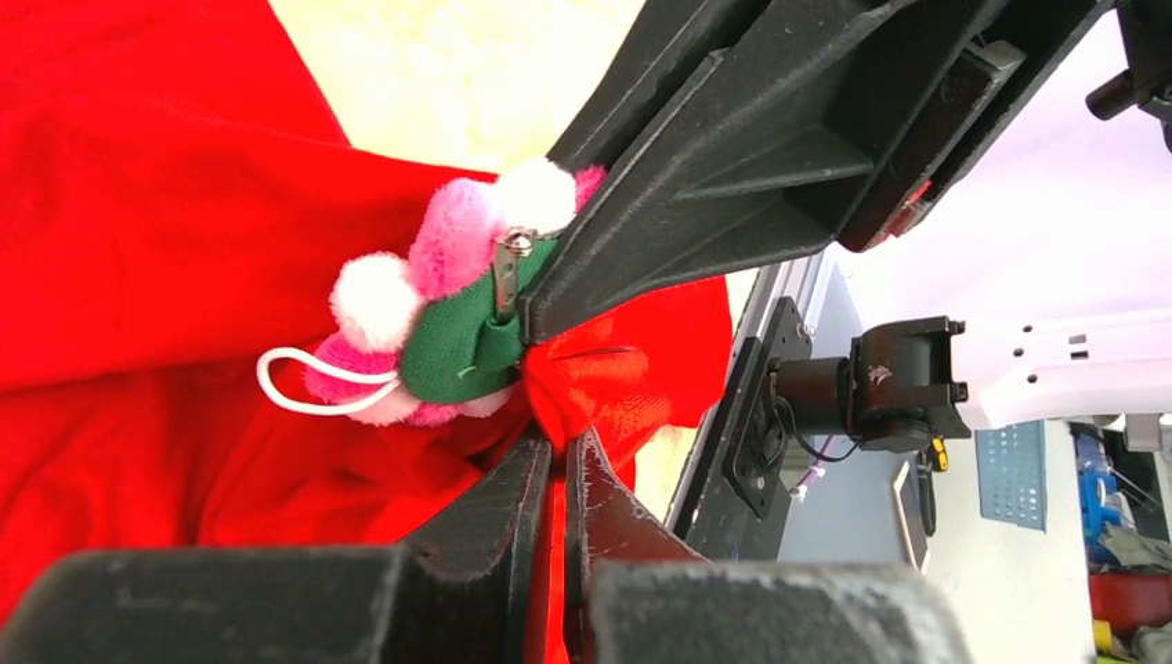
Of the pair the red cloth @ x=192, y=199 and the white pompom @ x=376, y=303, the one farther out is the red cloth.
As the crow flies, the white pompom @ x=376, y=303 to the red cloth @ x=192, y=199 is 4 in.
